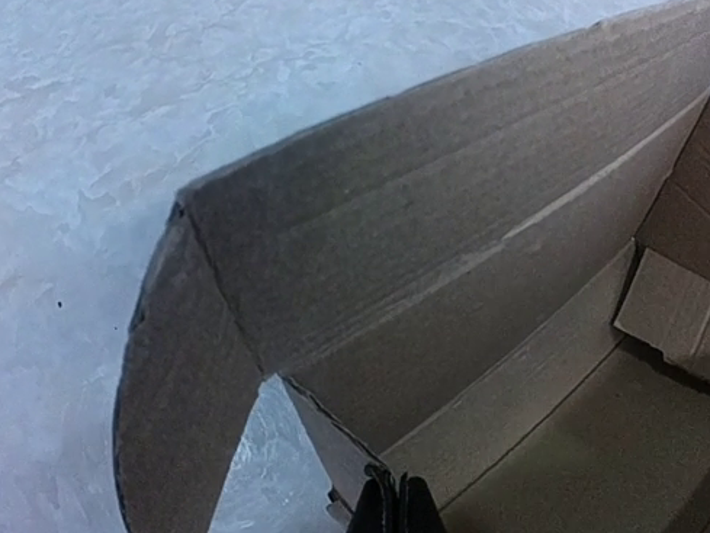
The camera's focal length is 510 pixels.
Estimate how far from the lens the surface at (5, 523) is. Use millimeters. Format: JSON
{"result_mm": 169}

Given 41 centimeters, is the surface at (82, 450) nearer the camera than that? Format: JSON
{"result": true}

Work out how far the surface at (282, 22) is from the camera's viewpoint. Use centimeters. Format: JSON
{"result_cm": 31}

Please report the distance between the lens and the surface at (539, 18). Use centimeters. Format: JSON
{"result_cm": 34}

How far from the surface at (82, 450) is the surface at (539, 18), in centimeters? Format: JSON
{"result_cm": 40}

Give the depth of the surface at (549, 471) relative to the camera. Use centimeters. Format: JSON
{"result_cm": 20}

